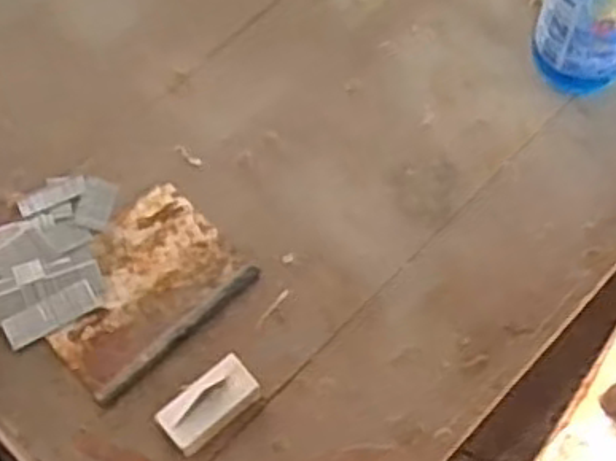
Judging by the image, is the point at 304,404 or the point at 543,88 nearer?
the point at 304,404

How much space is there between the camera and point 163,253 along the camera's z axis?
0.588 m

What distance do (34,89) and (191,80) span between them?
4.17 inches

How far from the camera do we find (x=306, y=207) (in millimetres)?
601

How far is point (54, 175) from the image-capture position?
2.016 feet

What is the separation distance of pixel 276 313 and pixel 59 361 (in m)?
0.129

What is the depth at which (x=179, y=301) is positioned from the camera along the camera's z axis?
1.872ft

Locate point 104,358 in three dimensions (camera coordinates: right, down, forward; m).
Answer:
(-0.118, 0.075, 0.558)

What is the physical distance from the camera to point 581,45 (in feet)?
1.890

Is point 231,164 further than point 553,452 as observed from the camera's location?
Yes

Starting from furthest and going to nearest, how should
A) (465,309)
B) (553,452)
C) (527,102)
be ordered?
(527,102), (465,309), (553,452)

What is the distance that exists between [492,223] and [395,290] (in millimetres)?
76

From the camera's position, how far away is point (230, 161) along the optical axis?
618 mm

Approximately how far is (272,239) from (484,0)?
0.236 m

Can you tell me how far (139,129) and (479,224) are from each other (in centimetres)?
22.9

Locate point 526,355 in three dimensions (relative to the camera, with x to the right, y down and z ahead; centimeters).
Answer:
(12.7, 7.3, 54.4)

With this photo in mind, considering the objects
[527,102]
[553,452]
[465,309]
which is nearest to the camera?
[553,452]

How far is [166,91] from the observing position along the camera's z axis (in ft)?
2.101

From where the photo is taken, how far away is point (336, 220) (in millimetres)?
595

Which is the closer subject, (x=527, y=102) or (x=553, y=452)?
(x=553, y=452)

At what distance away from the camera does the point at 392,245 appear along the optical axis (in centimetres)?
58.5

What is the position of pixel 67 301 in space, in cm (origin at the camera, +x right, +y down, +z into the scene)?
(-14.4, 4.3, 57.6)

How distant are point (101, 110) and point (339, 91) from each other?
15.9 cm
